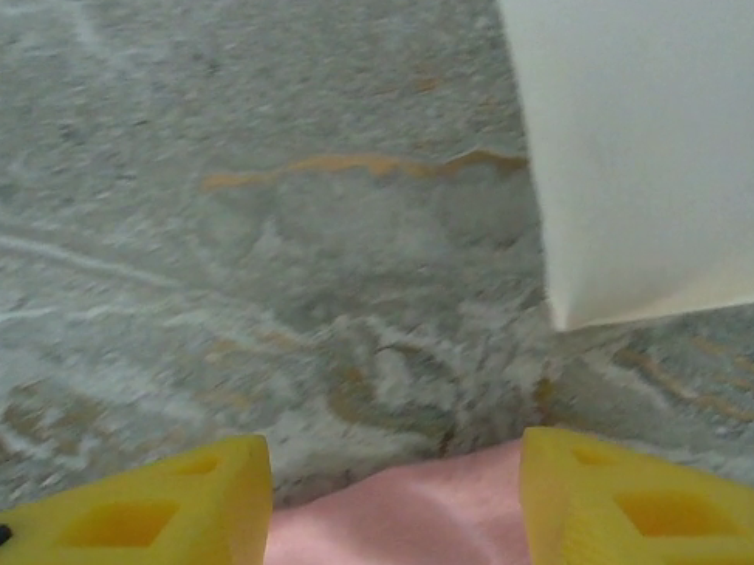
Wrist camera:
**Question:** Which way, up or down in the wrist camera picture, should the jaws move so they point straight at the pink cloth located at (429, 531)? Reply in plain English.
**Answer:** Down, as the camera sees it.

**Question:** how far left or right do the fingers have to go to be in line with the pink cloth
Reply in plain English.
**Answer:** It's 0.7 cm to the right.

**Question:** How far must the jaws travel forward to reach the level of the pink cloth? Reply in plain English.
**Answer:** Looks like 1.2 cm.

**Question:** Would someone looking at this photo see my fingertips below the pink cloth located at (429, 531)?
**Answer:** No.

